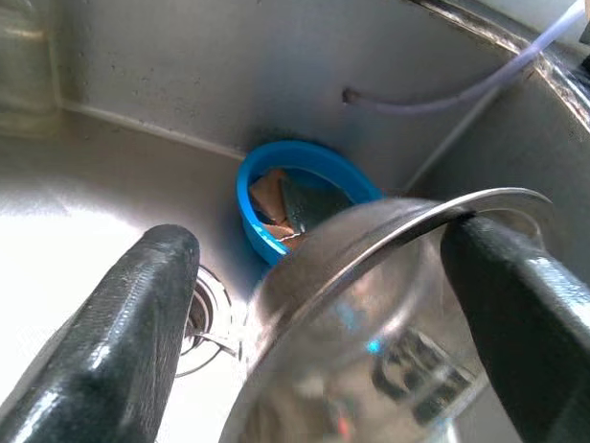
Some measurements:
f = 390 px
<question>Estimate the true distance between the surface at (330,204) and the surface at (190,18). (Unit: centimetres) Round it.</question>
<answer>22 centimetres.</answer>
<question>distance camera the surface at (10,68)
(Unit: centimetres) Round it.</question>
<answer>30 centimetres.</answer>
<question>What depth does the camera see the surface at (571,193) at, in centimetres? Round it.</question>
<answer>28 centimetres.</answer>
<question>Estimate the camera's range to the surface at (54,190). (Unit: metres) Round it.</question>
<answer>0.32 metres.</answer>
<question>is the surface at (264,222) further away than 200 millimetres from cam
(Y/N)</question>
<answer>Y.</answer>
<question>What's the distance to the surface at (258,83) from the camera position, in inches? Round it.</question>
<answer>14 inches.</answer>
